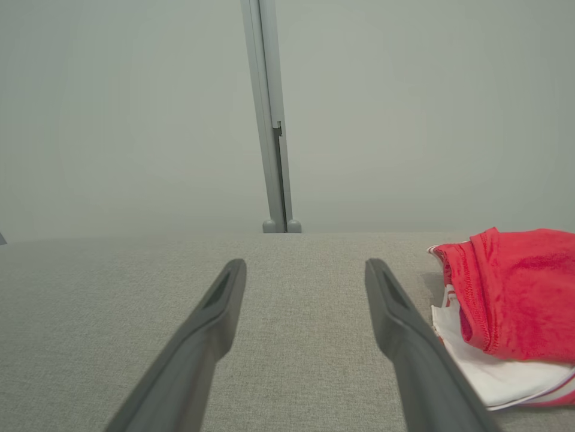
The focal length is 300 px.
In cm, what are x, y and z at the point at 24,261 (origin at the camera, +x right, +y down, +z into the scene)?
(-45.1, 7.8, 50.2)

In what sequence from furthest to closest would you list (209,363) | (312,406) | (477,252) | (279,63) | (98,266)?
1. (279,63)
2. (98,266)
3. (477,252)
4. (312,406)
5. (209,363)

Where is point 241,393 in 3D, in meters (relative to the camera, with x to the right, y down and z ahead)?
(-0.040, 0.149, 0.240)

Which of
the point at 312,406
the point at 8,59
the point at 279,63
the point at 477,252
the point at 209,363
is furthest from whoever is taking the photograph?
the point at 8,59

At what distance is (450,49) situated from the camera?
2.030 feet

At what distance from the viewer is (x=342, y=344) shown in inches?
10.81

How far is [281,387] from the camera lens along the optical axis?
0.788ft

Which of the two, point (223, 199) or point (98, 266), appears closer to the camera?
point (98, 266)

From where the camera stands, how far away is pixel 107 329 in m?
0.319

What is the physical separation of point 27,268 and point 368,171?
27.88 inches

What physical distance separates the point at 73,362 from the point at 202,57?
66.4 cm

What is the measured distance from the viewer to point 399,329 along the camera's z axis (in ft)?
0.248

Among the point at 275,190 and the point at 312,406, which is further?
the point at 275,190

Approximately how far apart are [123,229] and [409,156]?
2.854 ft

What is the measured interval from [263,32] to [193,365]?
74.6cm

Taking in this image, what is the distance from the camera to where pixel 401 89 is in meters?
0.665

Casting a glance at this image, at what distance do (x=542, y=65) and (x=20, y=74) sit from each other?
4.062ft

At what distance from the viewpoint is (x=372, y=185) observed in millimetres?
765

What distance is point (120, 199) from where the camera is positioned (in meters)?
0.904

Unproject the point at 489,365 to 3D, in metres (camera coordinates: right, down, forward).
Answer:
(0.160, 0.119, 0.219)

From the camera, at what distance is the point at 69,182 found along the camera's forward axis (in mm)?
904

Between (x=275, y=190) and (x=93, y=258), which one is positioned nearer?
(x=93, y=258)

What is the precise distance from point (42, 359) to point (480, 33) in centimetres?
87.6
